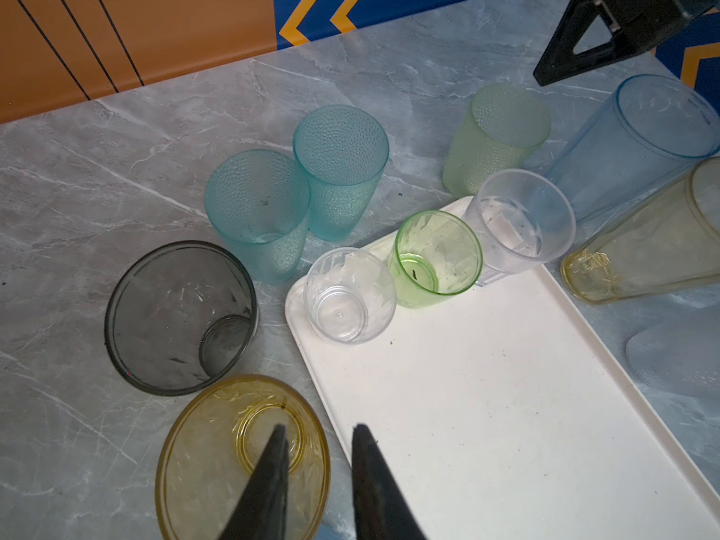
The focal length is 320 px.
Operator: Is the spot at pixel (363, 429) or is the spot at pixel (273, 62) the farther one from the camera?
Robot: the spot at pixel (273, 62)
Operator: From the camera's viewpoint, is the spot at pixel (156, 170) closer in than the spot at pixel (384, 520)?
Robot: no
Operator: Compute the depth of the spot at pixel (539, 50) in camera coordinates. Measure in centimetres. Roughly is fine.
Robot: 52 cm
